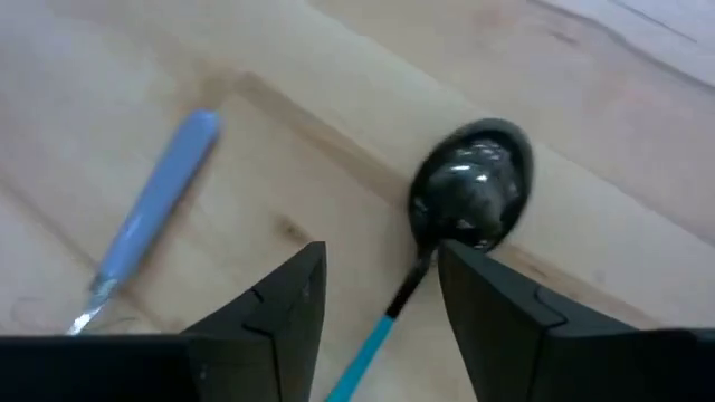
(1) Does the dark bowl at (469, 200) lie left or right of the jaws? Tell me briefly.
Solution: right
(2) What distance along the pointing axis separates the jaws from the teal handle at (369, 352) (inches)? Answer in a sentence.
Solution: I'd say 0.8 in.
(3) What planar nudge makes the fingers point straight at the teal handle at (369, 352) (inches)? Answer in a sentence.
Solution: Slide 0.2 in to the left and 2.1 in down.
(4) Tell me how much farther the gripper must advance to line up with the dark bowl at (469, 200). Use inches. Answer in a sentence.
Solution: It's 1.3 in.
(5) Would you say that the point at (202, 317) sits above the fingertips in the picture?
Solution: No.
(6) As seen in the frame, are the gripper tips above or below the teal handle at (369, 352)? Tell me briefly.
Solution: The gripper tips appear above the teal handle at (369, 352) in the frame.
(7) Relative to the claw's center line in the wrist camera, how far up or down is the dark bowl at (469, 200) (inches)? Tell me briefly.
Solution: About 0.3 in up.
